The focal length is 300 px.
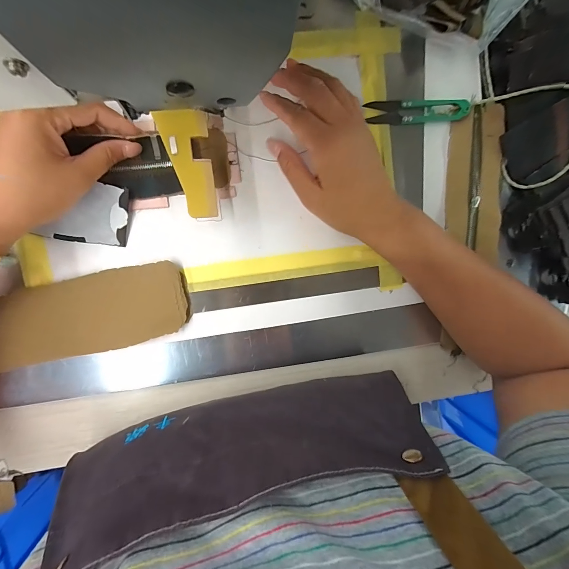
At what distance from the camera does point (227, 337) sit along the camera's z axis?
0.30m

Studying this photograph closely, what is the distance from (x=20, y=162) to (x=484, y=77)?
42.3 cm

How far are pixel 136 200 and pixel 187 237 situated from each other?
0.05m

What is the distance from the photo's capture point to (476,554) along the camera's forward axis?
15.4cm

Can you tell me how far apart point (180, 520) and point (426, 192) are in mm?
340

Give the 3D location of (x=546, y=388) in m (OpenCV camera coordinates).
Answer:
(0.235, 0.093, 0.271)

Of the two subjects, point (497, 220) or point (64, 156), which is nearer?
point (64, 156)

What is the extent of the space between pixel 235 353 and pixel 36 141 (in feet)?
0.75

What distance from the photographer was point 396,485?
0.624 ft

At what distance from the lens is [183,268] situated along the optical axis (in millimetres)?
291

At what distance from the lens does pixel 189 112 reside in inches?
10.01

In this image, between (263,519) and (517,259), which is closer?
(263,519)

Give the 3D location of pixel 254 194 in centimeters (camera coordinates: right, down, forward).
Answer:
(-3.0, -8.8, 29.6)

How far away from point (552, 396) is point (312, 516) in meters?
0.24

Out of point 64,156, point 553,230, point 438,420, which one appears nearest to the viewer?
point 64,156

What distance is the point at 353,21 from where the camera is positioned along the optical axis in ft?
0.97

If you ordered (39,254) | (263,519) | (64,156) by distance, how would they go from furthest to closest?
(39,254), (64,156), (263,519)

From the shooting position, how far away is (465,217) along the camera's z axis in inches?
12.47

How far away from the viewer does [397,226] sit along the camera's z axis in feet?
0.87

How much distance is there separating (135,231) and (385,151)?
0.847 ft

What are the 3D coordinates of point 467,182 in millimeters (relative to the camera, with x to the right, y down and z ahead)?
(189, -106, 313)

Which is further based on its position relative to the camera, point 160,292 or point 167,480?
point 160,292

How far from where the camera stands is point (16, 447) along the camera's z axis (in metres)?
0.29
